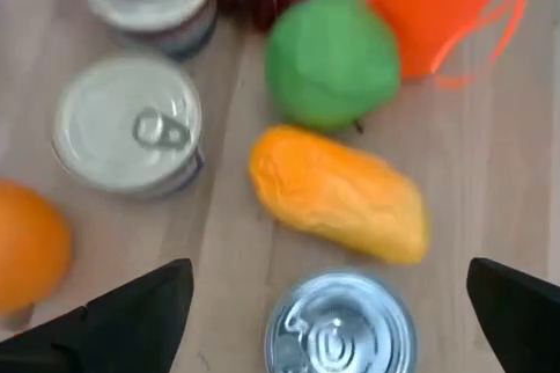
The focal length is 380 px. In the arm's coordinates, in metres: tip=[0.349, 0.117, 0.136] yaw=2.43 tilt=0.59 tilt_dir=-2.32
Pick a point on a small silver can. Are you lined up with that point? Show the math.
Small silver can: at (339, 341)
Where the gripper would land: (306, 285)
Offset right in the image ~ 0.018 m
Offset up in the image ~ -0.030 m
Image right, in the arm's axes = (cos(yaw), sin(yaw)) = (cos(2.43), sin(2.43)) = (-0.757, 0.653)
Image up, in the arm's axes = (-sin(yaw), cos(yaw)) = (-0.653, -0.757)
Move = offset right * image right + offset up * image up = 0.018 * (-0.757, 0.653) + (-0.030) * (-0.653, -0.757) = (0.006, 0.034) m
Target = tip + move = (0.349, 0.117) + (0.006, 0.034) = (0.355, 0.151) m
Length of the move = sqrt(0.006**2 + 0.034**2) = 0.035 m
Lined up (within 0.02 m)? 0.035 >= 0.02, so no
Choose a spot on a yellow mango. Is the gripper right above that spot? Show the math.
Yellow mango: at (340, 209)
Where the gripper would land: (306, 285)
Offset right in the image ~ 0.017 m
Offset up in the image ~ 0.040 m
Image right, in the arm's axes = (cos(yaw), sin(yaw)) = (cos(2.43), sin(2.43)) = (-0.757, 0.653)
Image up, in the arm's axes = (-sin(yaw), cos(yaw)) = (-0.653, -0.757)
Move = offset right * image right + offset up * image up = 0.017 * (-0.757, 0.653) + 0.040 * (-0.653, -0.757) = (-0.039, -0.019) m
Target = tip + move = (0.349, 0.117) + (-0.039, -0.019) = (0.310, 0.098) m
Length of the move = sqrt((-0.039)**2 + (-0.019)**2) = 0.043 m
Lined up (within 0.02 m)? 0.043 >= 0.02, so no
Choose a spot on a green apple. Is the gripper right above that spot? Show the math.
Green apple: at (333, 64)
Where the gripper would land: (306, 285)
Offset right in the image ~ 0.012 m
Offset up in the image ~ 0.112 m
Image right, in the arm's axes = (cos(yaw), sin(yaw)) = (cos(2.43), sin(2.43)) = (-0.757, 0.653)
Image up, in the arm's axes = (-sin(yaw), cos(yaw)) = (-0.653, -0.757)
Move = offset right * image right + offset up * image up = 0.012 * (-0.757, 0.653) + 0.112 * (-0.653, -0.757) = (-0.082, -0.077) m
Target = tip + move = (0.349, 0.117) + (-0.082, -0.077) = (0.267, 0.040) m
Length of the move = sqrt((-0.082)**2 + (-0.077)**2) = 0.112 m
Lined up (within 0.02 m)? 0.112 >= 0.02, so no
